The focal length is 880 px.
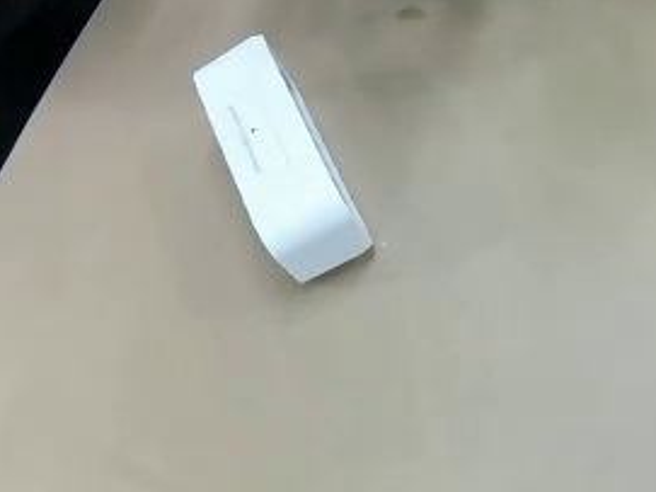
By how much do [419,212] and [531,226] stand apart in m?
0.066

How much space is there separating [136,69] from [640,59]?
34.1 cm

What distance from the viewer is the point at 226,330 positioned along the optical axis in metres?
0.513

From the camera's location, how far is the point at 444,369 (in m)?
0.470

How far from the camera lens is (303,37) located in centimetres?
57.7

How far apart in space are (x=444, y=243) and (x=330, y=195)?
84 millimetres

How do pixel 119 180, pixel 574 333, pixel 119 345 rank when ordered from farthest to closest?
pixel 119 180, pixel 119 345, pixel 574 333

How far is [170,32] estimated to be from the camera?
0.611m

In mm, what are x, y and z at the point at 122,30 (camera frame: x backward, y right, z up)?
(-625, -154, 158)

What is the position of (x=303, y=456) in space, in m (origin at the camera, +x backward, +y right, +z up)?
(-0.473, -0.015, -0.115)

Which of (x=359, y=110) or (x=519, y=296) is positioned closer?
(x=519, y=296)

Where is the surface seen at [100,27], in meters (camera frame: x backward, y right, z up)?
(-0.632, -0.173, 0.162)

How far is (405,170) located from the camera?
52.0 centimetres

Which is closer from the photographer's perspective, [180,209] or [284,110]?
[284,110]

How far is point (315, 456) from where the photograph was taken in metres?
0.472

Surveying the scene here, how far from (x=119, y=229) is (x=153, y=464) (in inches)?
6.07

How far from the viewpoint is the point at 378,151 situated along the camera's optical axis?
0.530 metres

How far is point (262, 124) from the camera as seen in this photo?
474 millimetres

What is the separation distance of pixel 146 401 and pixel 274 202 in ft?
0.494

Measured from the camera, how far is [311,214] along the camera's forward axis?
450mm

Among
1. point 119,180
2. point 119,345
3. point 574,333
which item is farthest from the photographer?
point 119,180

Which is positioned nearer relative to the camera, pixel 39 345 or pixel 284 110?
pixel 284 110

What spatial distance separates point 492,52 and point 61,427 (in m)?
0.355
